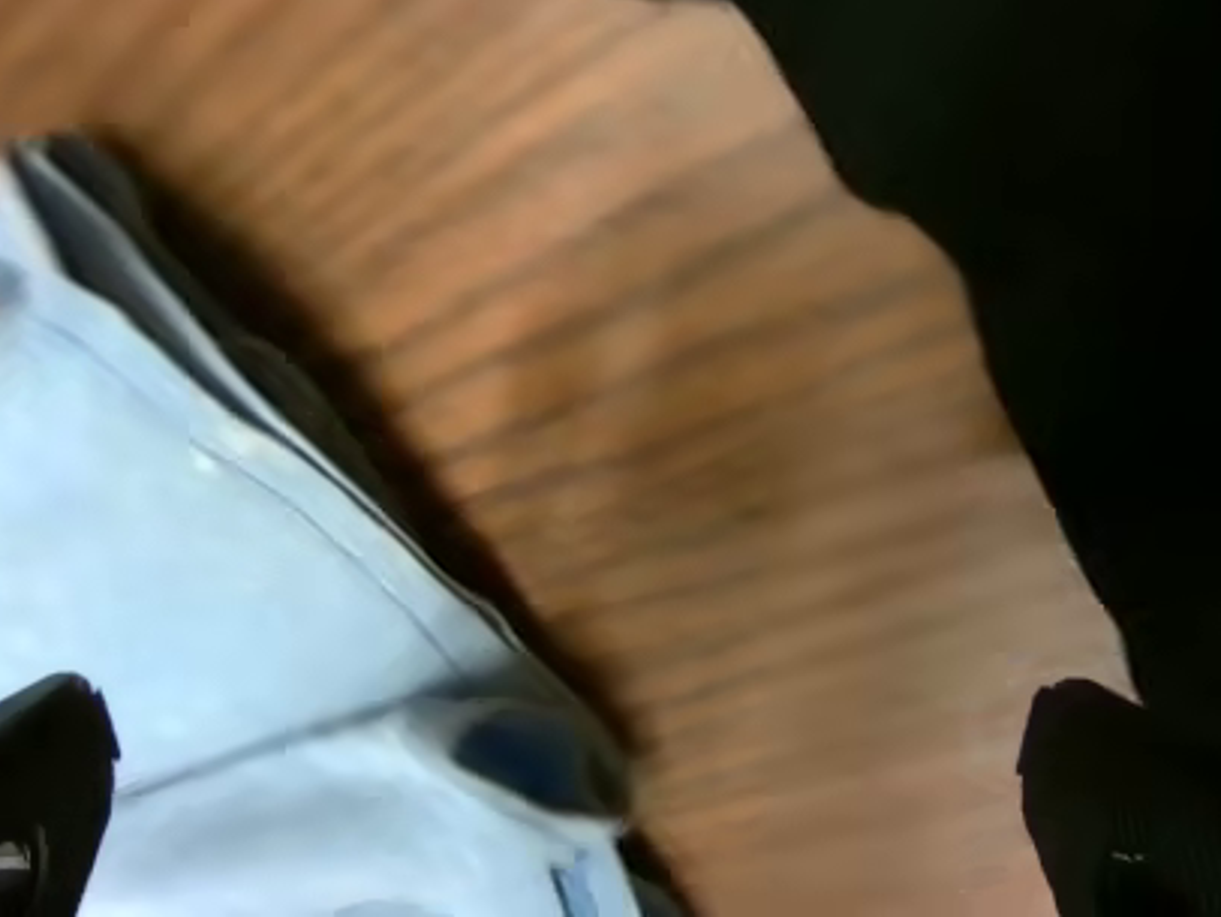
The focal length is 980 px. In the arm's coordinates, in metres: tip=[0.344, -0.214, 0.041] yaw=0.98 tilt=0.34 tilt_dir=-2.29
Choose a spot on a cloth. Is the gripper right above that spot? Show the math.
Cloth: at (49, 506)
Going straight down, the gripper lands at: (683, 492)
Offset right in the picture ≈ -0.113 m
Offset up in the picture ≈ -0.019 m
Picture right, in the arm's axes = (cos(yaw), sin(yaw)) = (cos(0.98), sin(0.98)) = (0.557, 0.830)
Picture up, in the arm's axes = (-sin(yaw), cos(yaw)) = (-0.830, 0.557)
Move = offset right × picture right + offset up × picture up = -0.113 × (0.557, 0.830) + (-0.019) × (-0.830, 0.557) = (-0.047, -0.104) m
Target = tip + move = (0.344, -0.214) + (-0.047, -0.104) = (0.297, -0.318) m
Distance to move = √((-0.047)² + (-0.104)²) = 0.114 m
Lined up (within 0.02 m)? 0.114 ≥ 0.02, so no
